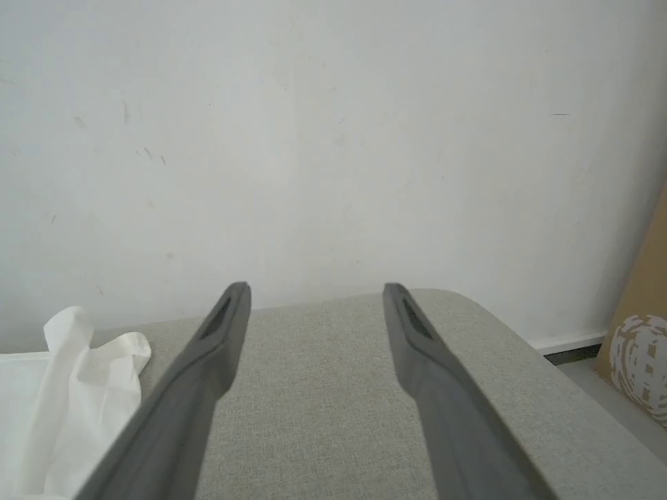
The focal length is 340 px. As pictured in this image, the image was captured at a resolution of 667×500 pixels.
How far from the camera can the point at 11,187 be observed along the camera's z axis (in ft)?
1.548

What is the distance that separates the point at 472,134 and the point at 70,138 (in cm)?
61.4

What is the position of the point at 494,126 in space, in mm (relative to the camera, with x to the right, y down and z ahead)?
(269, -206, 597)

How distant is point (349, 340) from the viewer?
1.313ft

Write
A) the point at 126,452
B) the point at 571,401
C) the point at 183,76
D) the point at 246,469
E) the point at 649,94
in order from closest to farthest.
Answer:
the point at 126,452, the point at 246,469, the point at 571,401, the point at 183,76, the point at 649,94

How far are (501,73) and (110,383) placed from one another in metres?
0.694

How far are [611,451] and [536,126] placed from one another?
53.2 centimetres

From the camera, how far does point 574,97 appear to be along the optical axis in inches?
23.95

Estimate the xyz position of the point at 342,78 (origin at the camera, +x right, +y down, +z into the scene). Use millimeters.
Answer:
(13, -255, 532)

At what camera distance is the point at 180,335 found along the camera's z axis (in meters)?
0.413

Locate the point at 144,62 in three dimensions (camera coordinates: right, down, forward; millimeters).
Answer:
(-259, -257, 474)

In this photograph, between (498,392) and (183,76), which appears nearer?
(498,392)

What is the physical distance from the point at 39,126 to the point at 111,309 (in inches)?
11.35

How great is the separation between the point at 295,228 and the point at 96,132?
0.316 m

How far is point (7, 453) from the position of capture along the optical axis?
0.793ft

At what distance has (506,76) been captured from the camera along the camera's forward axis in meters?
0.579

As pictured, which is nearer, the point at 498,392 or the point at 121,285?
the point at 498,392

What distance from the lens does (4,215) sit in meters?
0.478

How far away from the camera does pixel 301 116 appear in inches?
20.95

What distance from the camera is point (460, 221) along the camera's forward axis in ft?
2.078

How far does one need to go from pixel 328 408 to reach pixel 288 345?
11.7 centimetres

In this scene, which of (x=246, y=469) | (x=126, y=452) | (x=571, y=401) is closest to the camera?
(x=126, y=452)

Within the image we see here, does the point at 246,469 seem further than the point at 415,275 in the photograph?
No
